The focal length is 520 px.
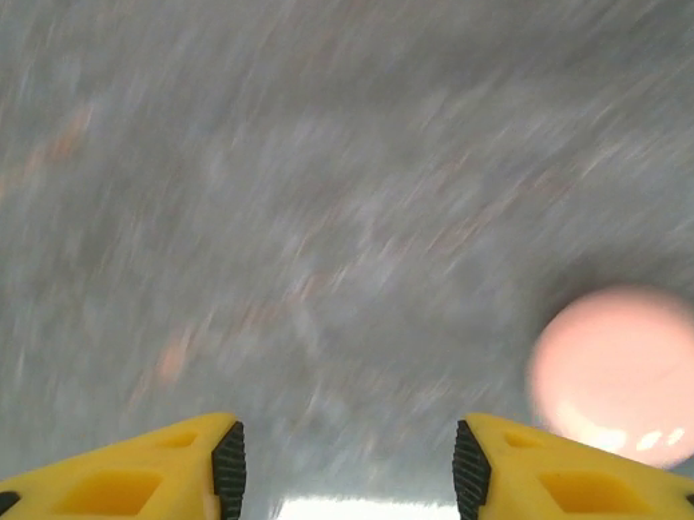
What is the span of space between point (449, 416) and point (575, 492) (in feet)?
0.35

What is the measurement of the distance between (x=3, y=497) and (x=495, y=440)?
0.07 m

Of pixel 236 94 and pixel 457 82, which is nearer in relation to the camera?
pixel 457 82

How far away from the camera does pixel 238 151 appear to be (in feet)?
0.62

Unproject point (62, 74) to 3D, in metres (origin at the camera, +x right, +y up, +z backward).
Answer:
(-0.115, 0.075, -0.208)

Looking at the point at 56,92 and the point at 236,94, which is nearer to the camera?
the point at 236,94

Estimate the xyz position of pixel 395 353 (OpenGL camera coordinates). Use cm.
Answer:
(1.6, -3.2, -18.0)

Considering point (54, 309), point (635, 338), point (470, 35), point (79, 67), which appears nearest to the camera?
point (635, 338)

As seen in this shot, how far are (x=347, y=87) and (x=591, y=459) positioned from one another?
5.32 inches

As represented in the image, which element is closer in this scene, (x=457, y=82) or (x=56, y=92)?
(x=457, y=82)

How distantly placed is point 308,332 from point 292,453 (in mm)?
48

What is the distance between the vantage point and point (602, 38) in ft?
0.48

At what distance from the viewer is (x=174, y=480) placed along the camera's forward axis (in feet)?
0.22

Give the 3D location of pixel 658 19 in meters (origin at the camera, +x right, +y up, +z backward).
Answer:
(0.087, 0.067, -0.142)

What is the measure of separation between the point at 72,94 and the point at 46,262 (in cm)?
7.2

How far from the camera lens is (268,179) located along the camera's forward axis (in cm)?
18.6

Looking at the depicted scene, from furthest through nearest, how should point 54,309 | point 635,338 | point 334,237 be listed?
point 54,309 → point 334,237 → point 635,338

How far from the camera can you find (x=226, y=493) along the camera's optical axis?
8.3 cm

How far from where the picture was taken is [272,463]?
0.20 m

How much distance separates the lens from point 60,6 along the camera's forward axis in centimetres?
20.3

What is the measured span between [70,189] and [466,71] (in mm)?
164

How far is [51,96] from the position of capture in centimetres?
21.1

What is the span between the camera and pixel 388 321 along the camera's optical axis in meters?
0.18
